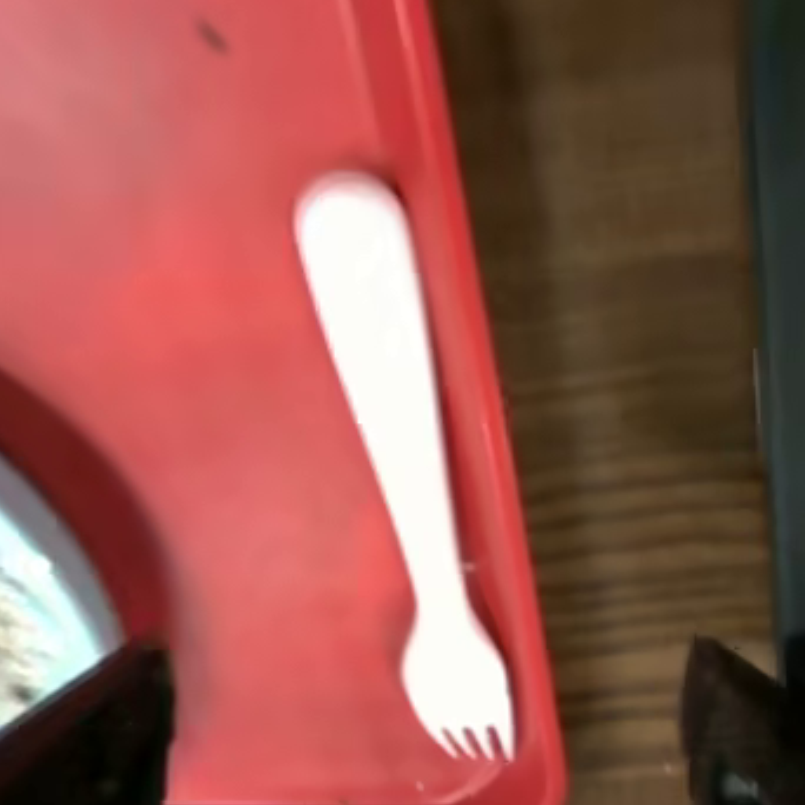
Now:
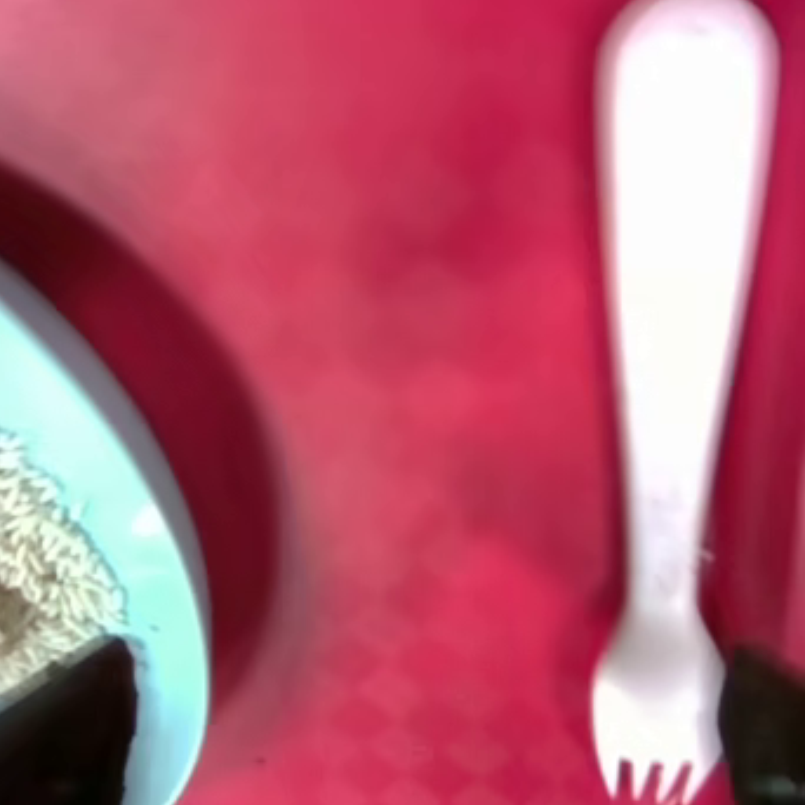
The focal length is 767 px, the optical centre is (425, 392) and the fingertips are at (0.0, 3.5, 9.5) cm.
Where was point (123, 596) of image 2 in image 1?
[56, 631]
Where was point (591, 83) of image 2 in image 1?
[296, 251]
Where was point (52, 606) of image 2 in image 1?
[6, 642]
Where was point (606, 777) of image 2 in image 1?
[435, 741]
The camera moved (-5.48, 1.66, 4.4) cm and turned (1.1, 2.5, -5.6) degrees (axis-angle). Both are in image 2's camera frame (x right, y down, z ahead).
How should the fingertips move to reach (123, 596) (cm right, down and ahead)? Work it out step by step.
In image 1: (56, 631)
Lens distortion: small
With the camera's turn undone = (56, 631) rotated by (-1.1, -2.5, 5.6) degrees = (-12, 613)
Disparity in x = -12 - 123 = -135 px
Pixels from centre = -12 - 425 = -437 px
Depth = (focal length × move right - pixels from centre × move ahead) / disparity = (767 × (-5.48) - (-437) × 4.4) / (-135) = (-4203.16 - (-1922.8)) / (-135) = -2280.36 / (-135) = 16.9 cm
Right of the camera = (x - centre x) × depth / focal length = (123 - 425) × 16.9 / 767 = -6.7 cm
Down from the camera = (y - centre y) × depth / focal length = (596 - 392) × 16.9 / 767 = 4.5 cm
From the fingertips = (right, down, depth) - fingertips = (-6.7, 4.5, 16.9) - (0.0, 3.5, 9.5) = (-6.7, 1.0, 7.4) cm
Is that point where the fingertips would close? no
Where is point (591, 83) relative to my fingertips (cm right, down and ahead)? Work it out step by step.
In image 1: (296, 251)
Lens distortion: small
With the camera's turn undone = (296, 251) rotated by (-1.1, -2.5, 5.6) degrees = (276, 252)
Disparity in x = 276 - 591 = -315 px
Pixels from centre = 276 - 425 = -149 px
Depth = (focal length × move right - pixels from centre × move ahead) / disparity = (767 × (-5.48) - (-149) × 4.4) / (-315) = (-4203.16 - (-655.6)) / (-315) = -3547.56 / (-315) = 11.3 cm
Right of the camera = (x - centre x) × depth / focal length = (591 - 425) × 11.3 / 767 = 2.4 cm
Down from the camera = (y - centre y) × depth / focal length = (83 - 392) × 11.3 / 767 = -4.6 cm
From the fingertips = (right, down, depth) - fingertips = (2.4, -4.6, 11.3) - (0.0, 3.5, 9.5) = (2.4, -8.1, 1.8) cm
Is that point where the fingertips would close? no
